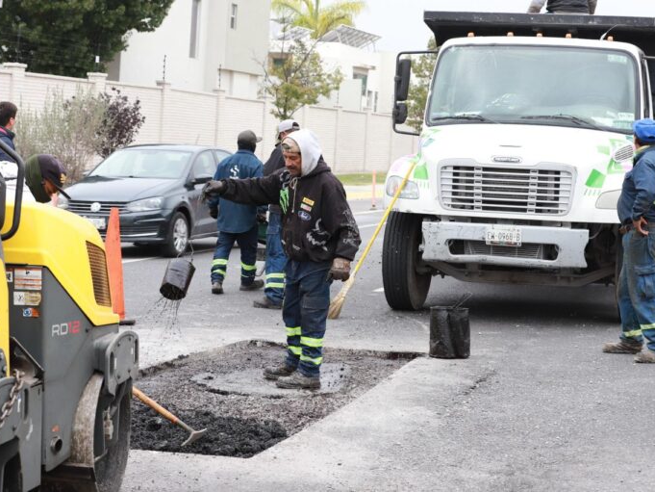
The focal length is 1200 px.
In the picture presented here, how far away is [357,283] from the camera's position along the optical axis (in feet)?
47.7

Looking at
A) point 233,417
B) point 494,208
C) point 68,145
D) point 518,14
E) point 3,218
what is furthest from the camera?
point 68,145

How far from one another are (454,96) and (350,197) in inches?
908

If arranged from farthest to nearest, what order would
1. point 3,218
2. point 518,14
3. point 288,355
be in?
1. point 518,14
2. point 288,355
3. point 3,218

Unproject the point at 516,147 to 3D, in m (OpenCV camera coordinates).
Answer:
(1.75, -0.91, 11.12)

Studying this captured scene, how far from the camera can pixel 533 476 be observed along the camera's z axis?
6061 mm

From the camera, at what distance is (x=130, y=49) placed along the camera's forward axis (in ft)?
137

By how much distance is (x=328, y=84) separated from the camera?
1945 inches

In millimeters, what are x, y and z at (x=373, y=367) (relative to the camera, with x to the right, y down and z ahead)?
(355, 932, 9212)

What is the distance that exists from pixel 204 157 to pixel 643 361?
962 centimetres

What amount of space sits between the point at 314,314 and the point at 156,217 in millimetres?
8401

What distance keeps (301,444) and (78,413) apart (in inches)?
76.7

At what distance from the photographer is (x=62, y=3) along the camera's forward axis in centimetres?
3517

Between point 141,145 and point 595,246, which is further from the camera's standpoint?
point 141,145

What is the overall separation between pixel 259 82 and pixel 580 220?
4289cm

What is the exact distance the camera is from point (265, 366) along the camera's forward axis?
8976 mm

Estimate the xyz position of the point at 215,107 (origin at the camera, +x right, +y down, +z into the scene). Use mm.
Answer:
(-3725, -4624, 39993)

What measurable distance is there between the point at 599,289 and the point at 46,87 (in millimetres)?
19926

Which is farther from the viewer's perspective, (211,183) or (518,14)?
(518,14)

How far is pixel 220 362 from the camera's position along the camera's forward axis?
29.9 ft

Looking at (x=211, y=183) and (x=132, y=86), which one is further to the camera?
(x=132, y=86)

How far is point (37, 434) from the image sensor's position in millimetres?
4314

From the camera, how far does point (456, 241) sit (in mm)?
11229
